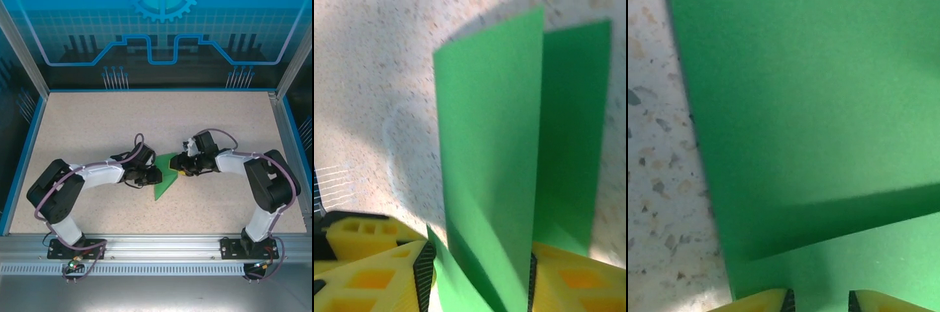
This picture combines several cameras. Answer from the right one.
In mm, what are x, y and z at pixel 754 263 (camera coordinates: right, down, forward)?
(-8, 30, 106)

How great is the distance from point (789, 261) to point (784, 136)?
0.036 meters

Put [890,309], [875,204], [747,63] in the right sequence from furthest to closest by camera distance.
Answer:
[875,204] → [747,63] → [890,309]

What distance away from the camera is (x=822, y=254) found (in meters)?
0.113

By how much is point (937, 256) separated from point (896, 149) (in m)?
0.044

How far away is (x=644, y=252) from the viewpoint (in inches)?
3.73

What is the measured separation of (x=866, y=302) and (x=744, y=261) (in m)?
0.038

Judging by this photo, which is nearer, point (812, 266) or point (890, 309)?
point (890, 309)

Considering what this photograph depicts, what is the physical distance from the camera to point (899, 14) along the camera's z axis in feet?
0.361

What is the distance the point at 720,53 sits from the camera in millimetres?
93

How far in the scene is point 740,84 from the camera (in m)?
0.096

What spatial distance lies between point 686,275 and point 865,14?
0.276 feet

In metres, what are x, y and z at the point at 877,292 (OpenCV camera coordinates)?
(0.021, 0.030, 0.083)

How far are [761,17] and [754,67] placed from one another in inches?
0.47

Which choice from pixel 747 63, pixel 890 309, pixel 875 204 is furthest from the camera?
pixel 875 204

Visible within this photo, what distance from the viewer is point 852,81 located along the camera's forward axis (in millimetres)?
107

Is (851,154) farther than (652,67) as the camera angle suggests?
Yes

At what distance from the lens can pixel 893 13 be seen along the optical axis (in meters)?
0.109

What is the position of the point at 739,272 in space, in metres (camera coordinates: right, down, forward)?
(-0.012, 0.032, 0.105)

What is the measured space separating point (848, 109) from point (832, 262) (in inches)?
1.80

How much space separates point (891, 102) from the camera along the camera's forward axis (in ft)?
0.371

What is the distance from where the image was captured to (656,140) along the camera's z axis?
0.300 feet

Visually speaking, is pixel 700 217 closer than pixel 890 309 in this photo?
No
